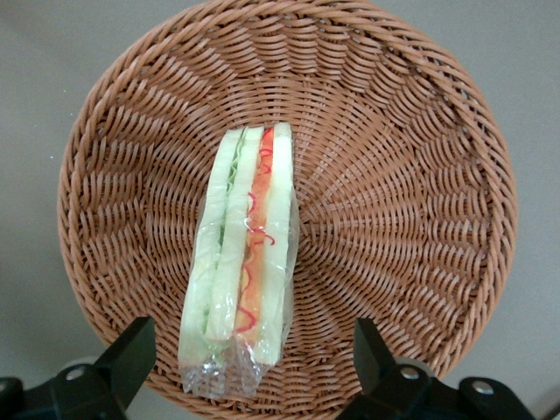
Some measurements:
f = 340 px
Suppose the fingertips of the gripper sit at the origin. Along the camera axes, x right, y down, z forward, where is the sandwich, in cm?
(-0.9, -3.3, 0.7)
